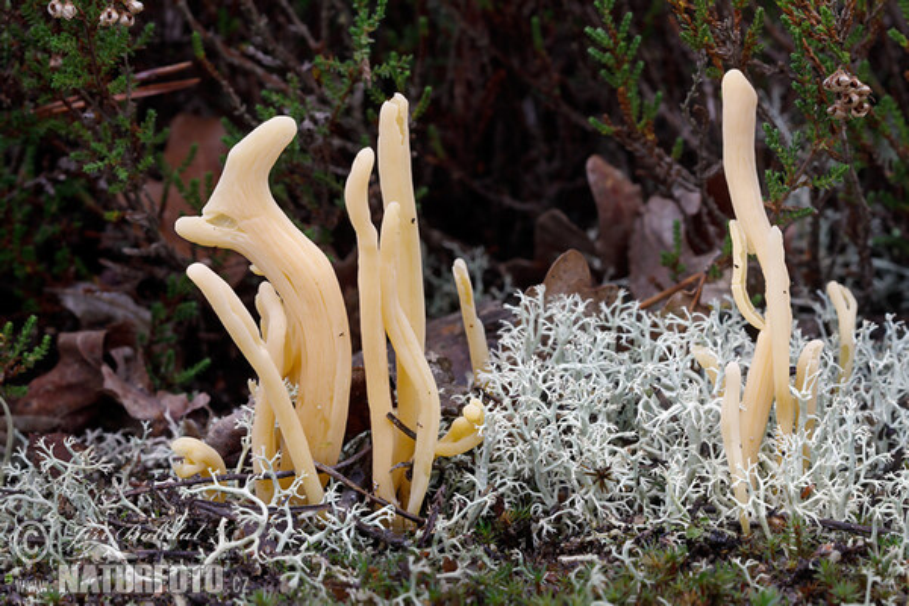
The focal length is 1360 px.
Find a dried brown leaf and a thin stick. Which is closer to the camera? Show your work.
Dried brown leaf: pixel (614, 212), depth ≈ 28.8 cm
Thin stick: pixel (368, 494), depth ≈ 19.6 cm
Comparison: 19.6 < 28.8
Answer: thin stick
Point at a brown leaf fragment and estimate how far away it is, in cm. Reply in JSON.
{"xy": [97, 382], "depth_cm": 25.6}
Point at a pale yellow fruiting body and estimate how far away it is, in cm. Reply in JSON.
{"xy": [408, 255], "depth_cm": 20.1}
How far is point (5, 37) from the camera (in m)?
0.247
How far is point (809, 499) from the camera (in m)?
0.197
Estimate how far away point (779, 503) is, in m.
0.199
